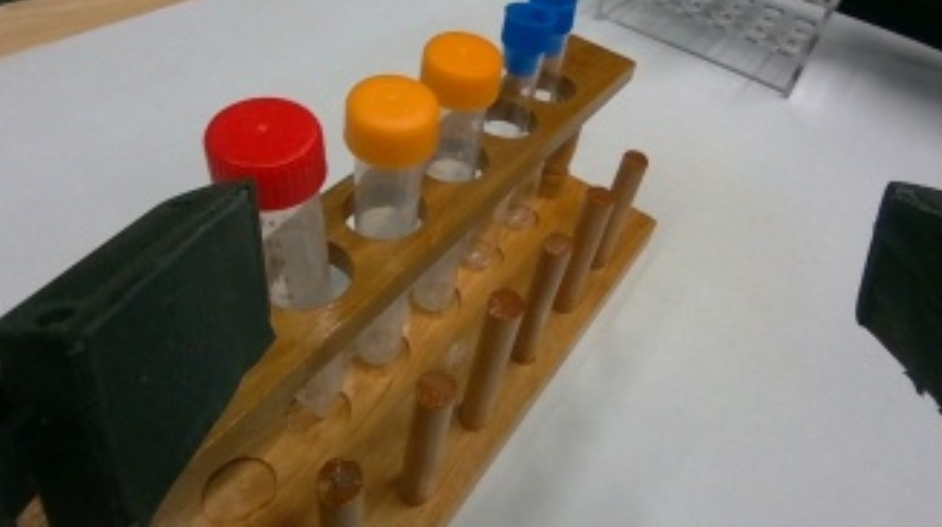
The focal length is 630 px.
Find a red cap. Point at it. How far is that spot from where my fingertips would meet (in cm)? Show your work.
Where the fingertips would meet: at (557, 224), depth ~ 11.4 cm
Red cap: at (263, 148), depth ~ 11.6 cm
Ahead = object depth - fingertip depth = 11.6 - 11.4 = 0.2 cm
Right of the fingertips ~ -5.4 cm
Down from the fingertips ~ -1.4 cm
Distance = sqrt(ahead**2 + right**2 + down**2) = sqrt(0.2**2 + (-5.4)**2 + (-1.4)**2) = 5.6 cm
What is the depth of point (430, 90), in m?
0.14
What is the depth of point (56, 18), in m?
0.41
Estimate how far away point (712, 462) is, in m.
0.22
